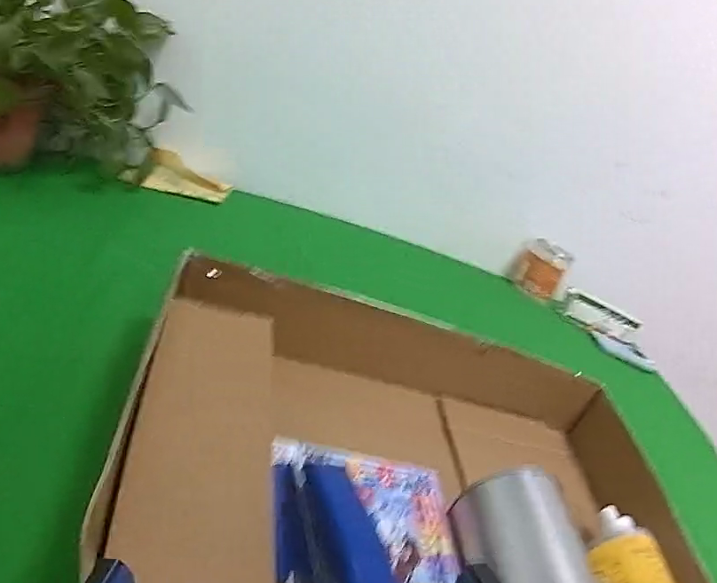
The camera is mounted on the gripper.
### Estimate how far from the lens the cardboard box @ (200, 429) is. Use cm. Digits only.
27

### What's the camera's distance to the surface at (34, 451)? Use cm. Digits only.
31

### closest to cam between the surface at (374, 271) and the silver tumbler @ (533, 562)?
silver tumbler @ (533, 562)

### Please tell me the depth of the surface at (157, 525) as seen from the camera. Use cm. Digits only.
21

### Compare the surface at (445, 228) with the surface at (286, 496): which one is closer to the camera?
surface at (286, 496)

